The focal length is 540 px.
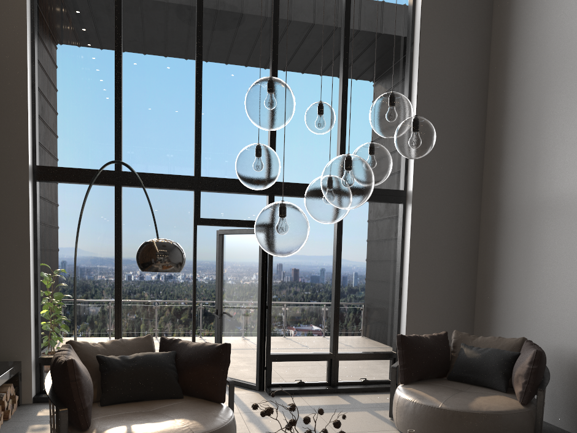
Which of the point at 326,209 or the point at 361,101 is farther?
the point at 361,101

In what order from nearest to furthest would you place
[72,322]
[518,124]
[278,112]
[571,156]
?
[278,112]
[571,156]
[72,322]
[518,124]

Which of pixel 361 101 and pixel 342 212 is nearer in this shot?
pixel 342 212

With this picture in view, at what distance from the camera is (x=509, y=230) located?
626 cm

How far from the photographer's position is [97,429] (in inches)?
139

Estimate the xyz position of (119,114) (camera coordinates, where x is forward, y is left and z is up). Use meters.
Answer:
(6.13, 1.83, 1.08)

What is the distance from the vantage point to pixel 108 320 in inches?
237

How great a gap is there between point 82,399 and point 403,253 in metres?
4.38

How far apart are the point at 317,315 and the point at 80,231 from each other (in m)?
2.90

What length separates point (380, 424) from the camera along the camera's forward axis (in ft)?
16.6

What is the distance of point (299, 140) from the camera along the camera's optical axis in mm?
6678

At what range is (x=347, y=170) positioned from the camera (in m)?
2.33

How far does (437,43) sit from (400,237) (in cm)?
234

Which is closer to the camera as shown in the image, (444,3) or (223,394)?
(223,394)

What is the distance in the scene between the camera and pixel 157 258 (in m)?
3.43

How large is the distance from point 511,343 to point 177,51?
15.8ft

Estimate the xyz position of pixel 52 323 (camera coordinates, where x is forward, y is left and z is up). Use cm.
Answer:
(588, 261, -117)

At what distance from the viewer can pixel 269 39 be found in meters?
6.68

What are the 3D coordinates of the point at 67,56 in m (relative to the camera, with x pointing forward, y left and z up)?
(6.16, 2.35, 1.67)

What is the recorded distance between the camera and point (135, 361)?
4.28m

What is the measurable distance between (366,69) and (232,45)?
164 centimetres

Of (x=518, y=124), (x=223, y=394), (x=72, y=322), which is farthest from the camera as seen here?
(x=518, y=124)

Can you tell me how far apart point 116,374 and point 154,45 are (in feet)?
12.5
